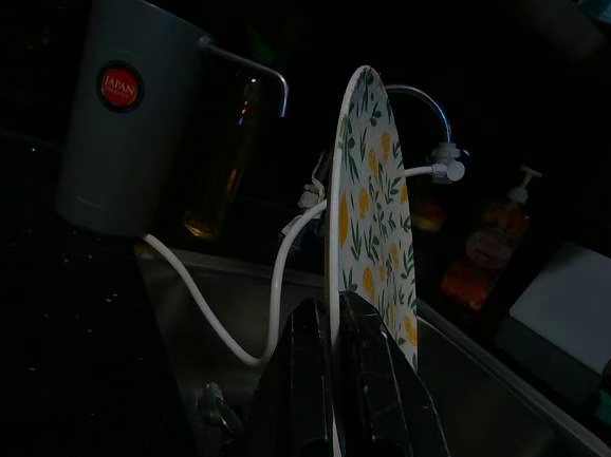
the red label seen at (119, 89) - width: 37 millimeters
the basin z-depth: 629 millimeters
